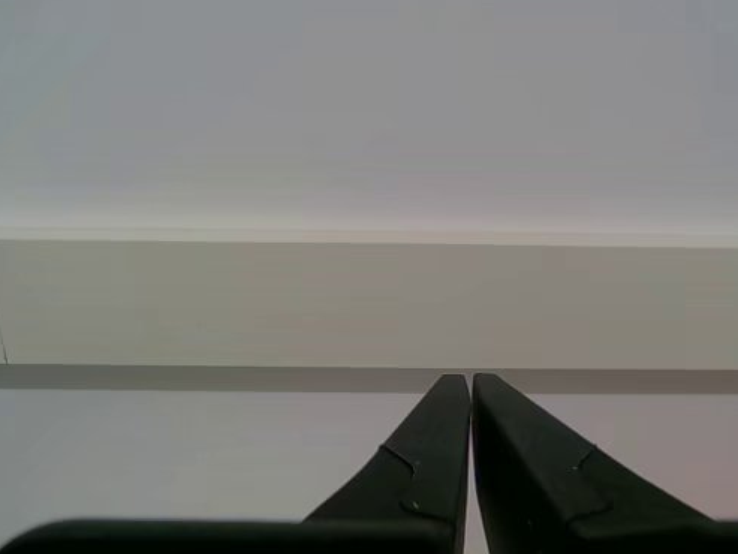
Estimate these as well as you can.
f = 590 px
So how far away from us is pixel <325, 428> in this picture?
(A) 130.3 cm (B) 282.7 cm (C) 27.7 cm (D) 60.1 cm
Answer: (D)
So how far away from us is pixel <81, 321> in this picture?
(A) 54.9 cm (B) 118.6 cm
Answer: (A)
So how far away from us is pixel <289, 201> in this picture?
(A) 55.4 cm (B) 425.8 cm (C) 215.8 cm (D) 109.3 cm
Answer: (A)
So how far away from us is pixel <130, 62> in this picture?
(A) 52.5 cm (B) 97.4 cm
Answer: (A)
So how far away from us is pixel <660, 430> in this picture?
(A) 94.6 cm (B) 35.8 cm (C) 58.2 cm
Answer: (C)
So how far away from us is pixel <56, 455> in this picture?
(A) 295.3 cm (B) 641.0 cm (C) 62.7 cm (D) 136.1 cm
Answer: (C)
